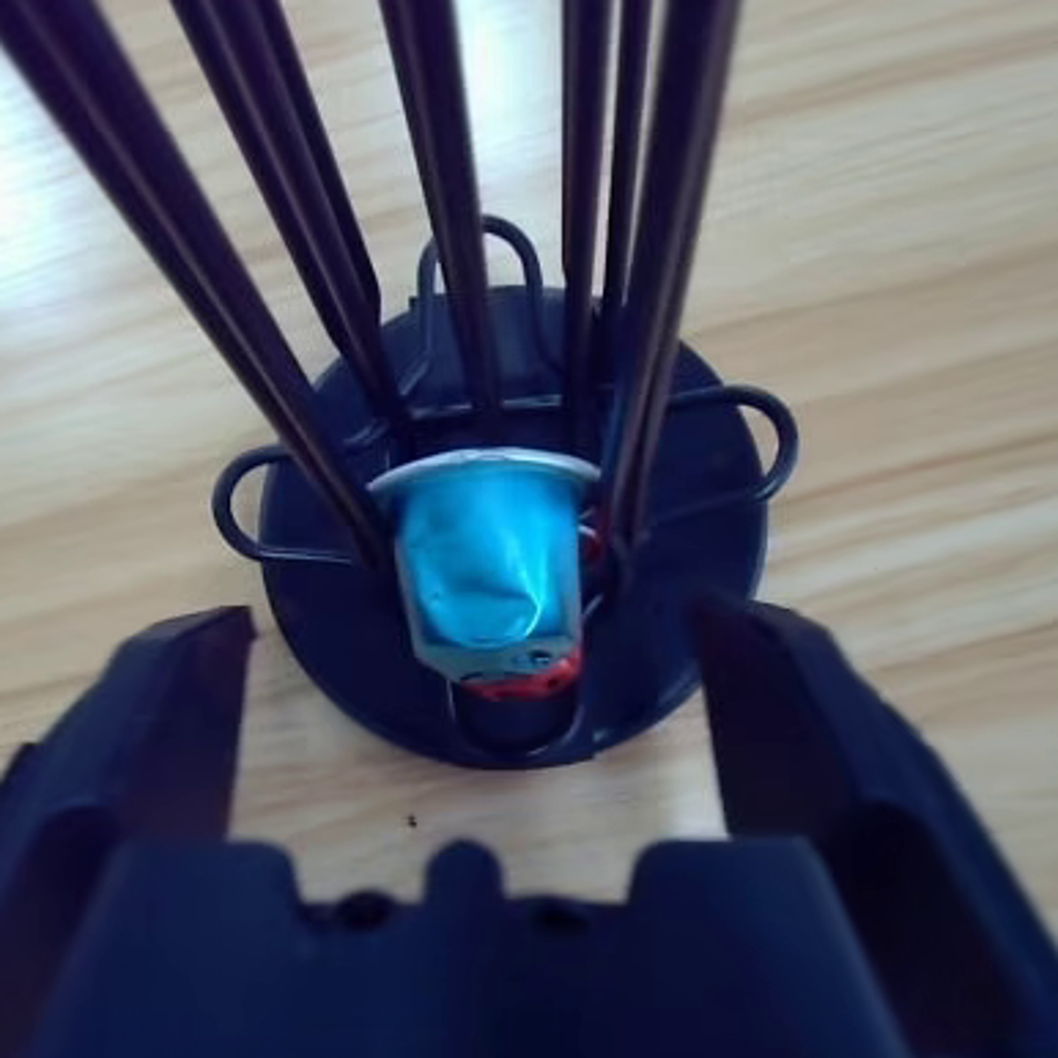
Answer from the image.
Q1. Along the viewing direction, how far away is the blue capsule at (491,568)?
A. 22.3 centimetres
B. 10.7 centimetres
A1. B

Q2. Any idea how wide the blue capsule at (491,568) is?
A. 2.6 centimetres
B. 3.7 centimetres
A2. A

